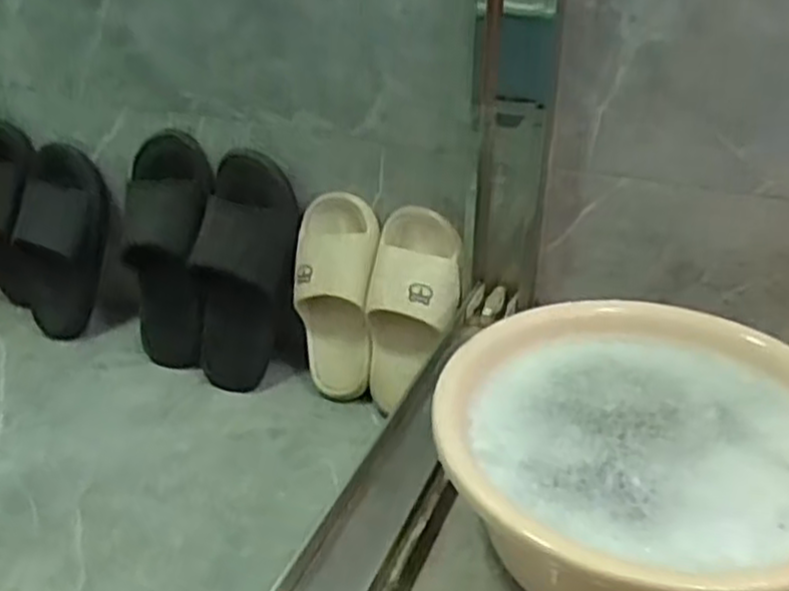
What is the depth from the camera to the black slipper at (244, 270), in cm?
85.8
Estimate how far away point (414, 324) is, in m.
0.794
